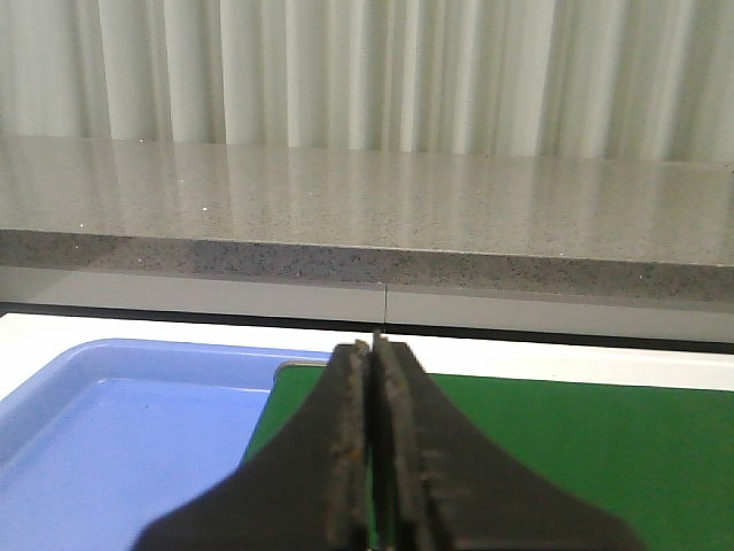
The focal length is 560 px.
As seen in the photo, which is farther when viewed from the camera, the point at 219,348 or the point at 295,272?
the point at 295,272

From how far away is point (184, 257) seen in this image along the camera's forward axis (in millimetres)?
589

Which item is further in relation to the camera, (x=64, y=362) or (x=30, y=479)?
(x=64, y=362)

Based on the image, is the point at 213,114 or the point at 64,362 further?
the point at 213,114

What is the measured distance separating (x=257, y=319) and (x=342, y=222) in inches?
5.76

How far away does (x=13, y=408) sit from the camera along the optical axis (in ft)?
1.360

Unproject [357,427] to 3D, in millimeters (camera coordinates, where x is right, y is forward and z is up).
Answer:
(-2, 84, -26)

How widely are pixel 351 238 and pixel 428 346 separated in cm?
13.8

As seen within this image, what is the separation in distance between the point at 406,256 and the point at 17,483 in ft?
1.197

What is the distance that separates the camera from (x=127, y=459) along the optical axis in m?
0.404

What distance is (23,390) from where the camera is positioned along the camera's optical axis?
430 millimetres

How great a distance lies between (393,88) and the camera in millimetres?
1097

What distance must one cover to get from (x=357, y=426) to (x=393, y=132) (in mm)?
1075

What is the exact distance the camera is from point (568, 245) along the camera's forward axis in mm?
586

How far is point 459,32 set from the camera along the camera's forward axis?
1.038 metres

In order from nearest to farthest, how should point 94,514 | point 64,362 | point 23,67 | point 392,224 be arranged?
point 94,514 < point 64,362 < point 392,224 < point 23,67

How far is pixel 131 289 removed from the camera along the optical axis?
24.05 inches

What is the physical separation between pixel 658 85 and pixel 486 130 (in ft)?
0.998

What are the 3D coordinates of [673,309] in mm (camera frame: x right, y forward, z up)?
(307, 569, -59)

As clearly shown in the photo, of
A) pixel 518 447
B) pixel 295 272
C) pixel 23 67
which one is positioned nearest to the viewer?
pixel 518 447

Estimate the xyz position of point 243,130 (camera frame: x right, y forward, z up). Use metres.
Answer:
(-0.253, 1.148, 0.244)

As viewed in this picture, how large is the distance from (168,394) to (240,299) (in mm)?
149

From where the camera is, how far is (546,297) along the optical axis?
57.3cm
